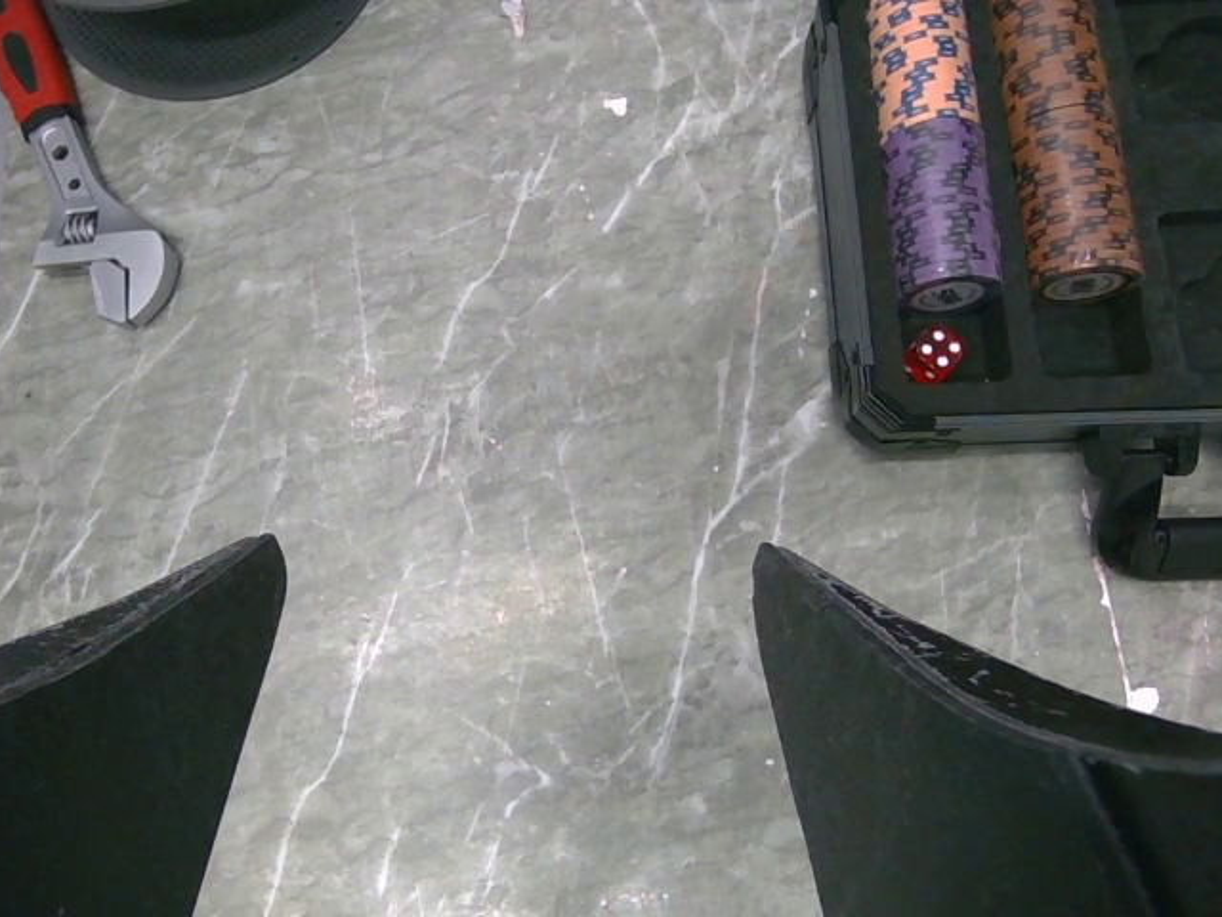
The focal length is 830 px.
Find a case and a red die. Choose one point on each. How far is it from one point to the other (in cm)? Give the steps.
Case: at (1215, 354), depth ≈ 32.1 cm
Red die: at (934, 354), depth ≈ 32.6 cm
Gap across the image ≈ 10.9 cm
Depth gap = 32.6 - 32.1 = 0.5 cm
Total distance = √(gap across the image² + depth gap²) = √(10.9² + 0.5²) = 10.9 cm
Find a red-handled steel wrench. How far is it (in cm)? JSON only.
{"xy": [102, 239], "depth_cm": 40.0}
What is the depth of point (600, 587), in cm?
36.1
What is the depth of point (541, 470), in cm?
37.4
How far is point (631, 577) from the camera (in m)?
0.36
